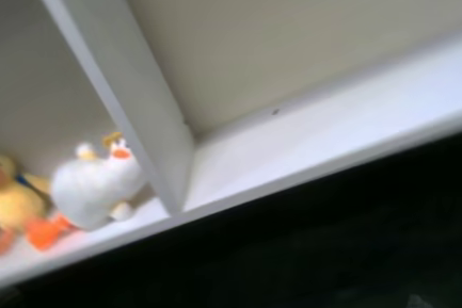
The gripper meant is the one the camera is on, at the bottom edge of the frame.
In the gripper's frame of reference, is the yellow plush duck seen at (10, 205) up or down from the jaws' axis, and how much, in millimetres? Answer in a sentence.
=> The up/down offset of the yellow plush duck seen at (10, 205) from the tool axis, in the gripper frame, is 161 millimetres down.
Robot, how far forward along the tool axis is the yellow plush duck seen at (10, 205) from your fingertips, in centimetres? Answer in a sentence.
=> The forward distance from the fingertips along the approach axis to the yellow plush duck seen at (10, 205) is 31.8 centimetres.
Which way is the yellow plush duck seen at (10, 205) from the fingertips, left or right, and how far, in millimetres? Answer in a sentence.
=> The left/right displacement of the yellow plush duck seen at (10, 205) relative to the tool tip is 247 millimetres to the left.
